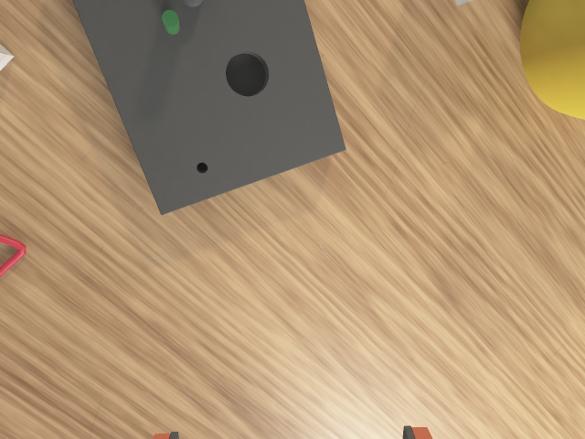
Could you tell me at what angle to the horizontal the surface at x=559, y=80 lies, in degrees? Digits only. 84
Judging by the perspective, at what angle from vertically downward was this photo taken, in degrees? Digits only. 18
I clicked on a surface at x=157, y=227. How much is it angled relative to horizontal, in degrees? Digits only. 0
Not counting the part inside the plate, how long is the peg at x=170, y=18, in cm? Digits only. 3
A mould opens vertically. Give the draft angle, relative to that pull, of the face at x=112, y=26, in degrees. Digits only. 90
